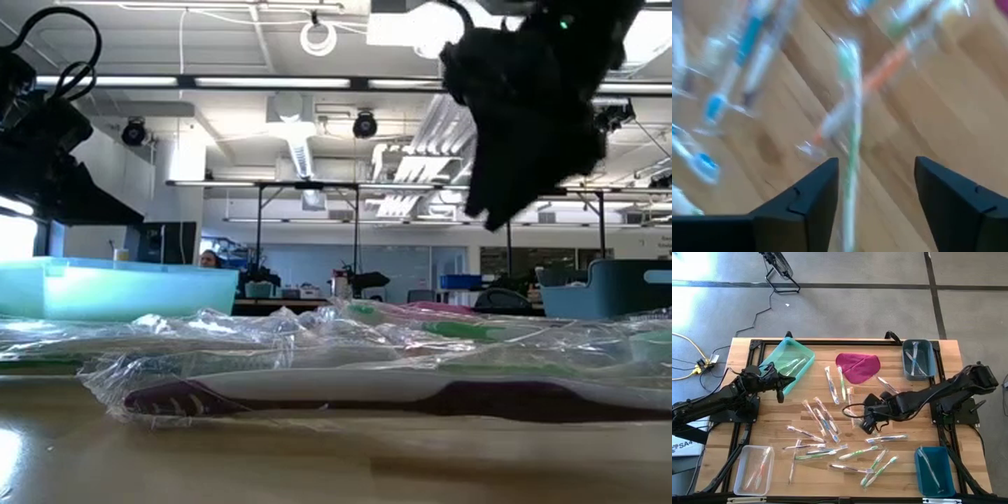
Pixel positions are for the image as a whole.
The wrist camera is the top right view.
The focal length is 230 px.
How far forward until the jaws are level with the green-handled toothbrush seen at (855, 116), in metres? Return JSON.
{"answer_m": 0.095}
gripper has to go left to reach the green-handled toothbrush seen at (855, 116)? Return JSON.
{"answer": true}
